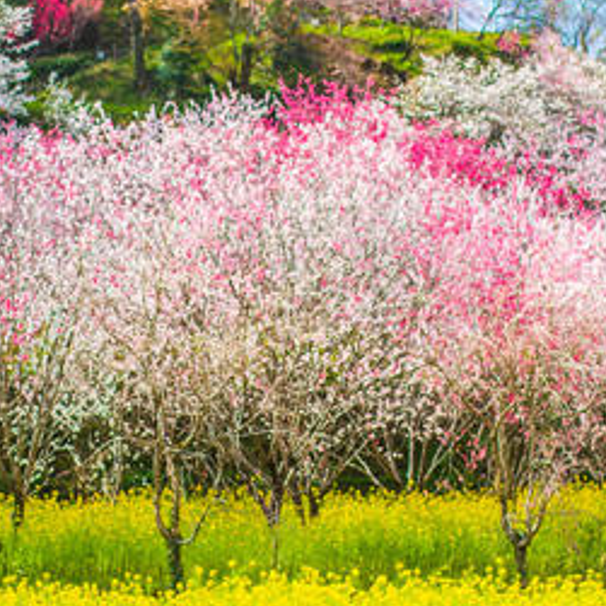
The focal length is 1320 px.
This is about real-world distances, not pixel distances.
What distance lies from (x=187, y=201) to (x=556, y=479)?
8002mm

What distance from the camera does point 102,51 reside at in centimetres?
5634

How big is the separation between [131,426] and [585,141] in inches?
1159

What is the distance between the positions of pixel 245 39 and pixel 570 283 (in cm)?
3502

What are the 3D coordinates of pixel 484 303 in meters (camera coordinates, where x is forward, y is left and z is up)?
(19.85, -2.73, 0.00)

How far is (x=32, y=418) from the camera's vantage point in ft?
68.0

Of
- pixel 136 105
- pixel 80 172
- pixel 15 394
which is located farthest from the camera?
pixel 136 105

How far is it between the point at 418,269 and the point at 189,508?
6.56 m

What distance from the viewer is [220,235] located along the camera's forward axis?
19.6 meters

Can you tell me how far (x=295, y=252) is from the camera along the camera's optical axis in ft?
64.6

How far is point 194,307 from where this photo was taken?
18071 millimetres

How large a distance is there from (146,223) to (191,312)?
60.7 inches

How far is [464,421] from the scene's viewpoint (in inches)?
940

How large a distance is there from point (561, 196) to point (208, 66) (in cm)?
1572

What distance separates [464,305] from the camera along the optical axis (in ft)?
70.3

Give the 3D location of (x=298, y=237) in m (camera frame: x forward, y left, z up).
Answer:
(20.60, 0.07, 1.00)

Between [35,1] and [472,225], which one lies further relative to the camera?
[35,1]

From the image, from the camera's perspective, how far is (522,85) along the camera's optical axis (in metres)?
46.9

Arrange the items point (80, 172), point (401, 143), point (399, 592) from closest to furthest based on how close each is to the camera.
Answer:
point (399, 592) → point (80, 172) → point (401, 143)

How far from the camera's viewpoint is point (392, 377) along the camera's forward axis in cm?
2331

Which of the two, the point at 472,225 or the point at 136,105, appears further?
the point at 136,105

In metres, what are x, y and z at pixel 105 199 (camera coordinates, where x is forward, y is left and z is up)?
(27.31, 4.03, 2.10)

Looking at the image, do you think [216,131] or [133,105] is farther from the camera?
[133,105]
